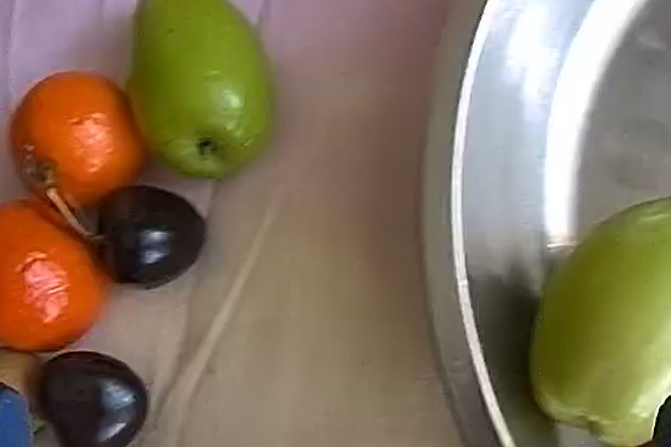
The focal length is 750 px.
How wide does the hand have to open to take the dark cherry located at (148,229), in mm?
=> 27 millimeters
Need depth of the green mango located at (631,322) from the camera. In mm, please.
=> 129 millimeters
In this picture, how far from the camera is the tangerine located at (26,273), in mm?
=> 169 millimeters
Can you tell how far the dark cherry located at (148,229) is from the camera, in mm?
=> 178 millimeters
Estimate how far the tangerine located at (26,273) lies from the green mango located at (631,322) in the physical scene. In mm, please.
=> 135 millimeters
